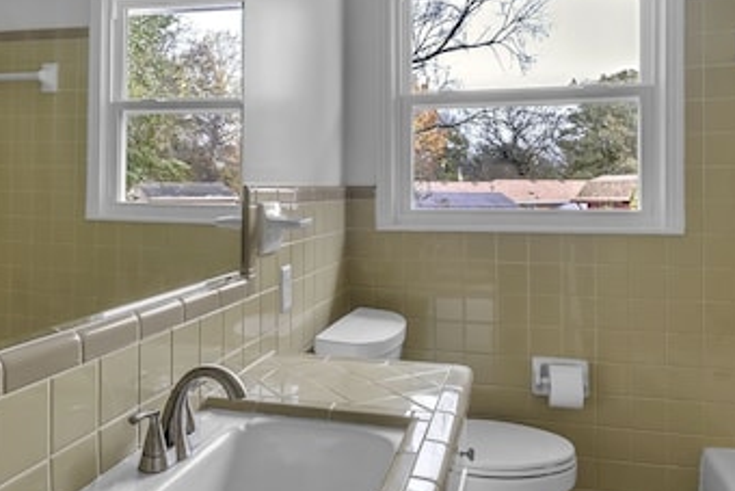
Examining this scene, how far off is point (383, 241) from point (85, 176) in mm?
1687

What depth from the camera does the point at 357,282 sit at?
2721mm

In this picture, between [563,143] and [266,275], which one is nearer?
[266,275]

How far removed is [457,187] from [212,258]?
4.43 ft

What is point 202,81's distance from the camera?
1458 mm

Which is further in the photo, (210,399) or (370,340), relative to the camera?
(370,340)

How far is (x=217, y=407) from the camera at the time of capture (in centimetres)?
139

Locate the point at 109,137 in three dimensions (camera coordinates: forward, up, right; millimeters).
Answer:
(1134, 183, -436)

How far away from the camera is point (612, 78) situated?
250 centimetres

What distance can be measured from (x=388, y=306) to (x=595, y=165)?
0.92 meters

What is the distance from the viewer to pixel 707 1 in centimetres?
234

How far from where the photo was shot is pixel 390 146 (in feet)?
8.78

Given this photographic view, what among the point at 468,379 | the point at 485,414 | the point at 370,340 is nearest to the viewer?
the point at 468,379

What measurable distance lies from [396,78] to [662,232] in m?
1.11

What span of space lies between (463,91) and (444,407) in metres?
1.55

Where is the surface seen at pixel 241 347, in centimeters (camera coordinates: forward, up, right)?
(165, -24, -30)

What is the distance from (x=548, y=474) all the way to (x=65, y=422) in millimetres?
1538

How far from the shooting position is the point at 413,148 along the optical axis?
2706mm

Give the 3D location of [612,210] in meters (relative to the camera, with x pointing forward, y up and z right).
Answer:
(2.51, 0.13, 0.87)

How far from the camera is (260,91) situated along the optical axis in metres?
1.79

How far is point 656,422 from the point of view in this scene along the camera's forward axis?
2504 mm

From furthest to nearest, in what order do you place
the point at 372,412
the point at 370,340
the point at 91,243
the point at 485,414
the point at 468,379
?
the point at 485,414
the point at 370,340
the point at 468,379
the point at 372,412
the point at 91,243
